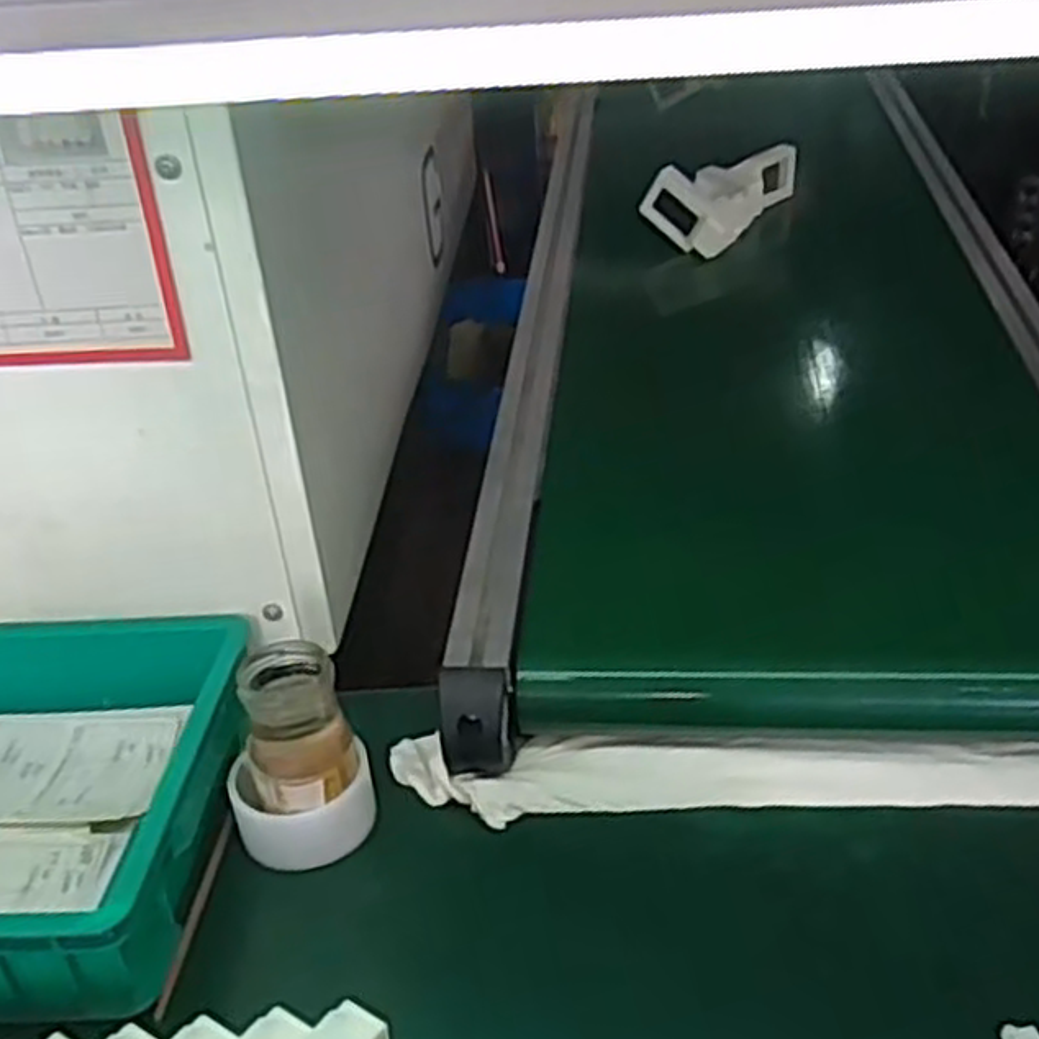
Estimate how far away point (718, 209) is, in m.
1.183
